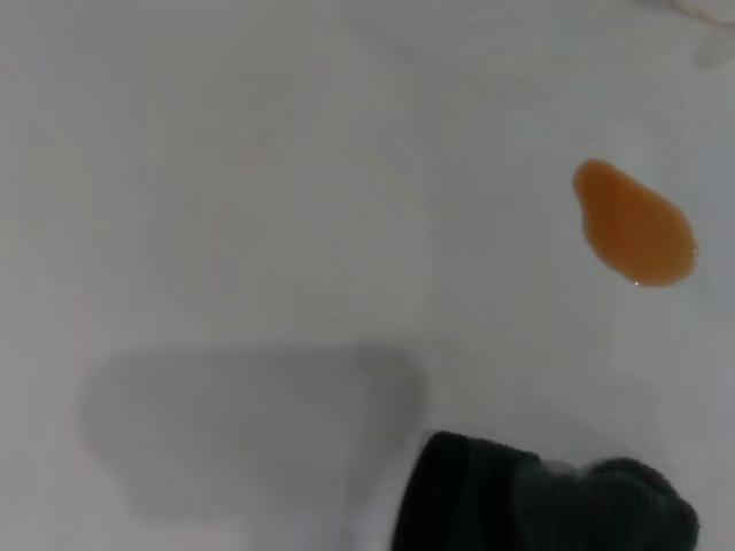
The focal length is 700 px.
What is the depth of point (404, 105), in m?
0.254
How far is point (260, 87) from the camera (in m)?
0.256
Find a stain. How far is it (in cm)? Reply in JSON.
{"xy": [634, 224], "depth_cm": 24.1}
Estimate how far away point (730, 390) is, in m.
0.225
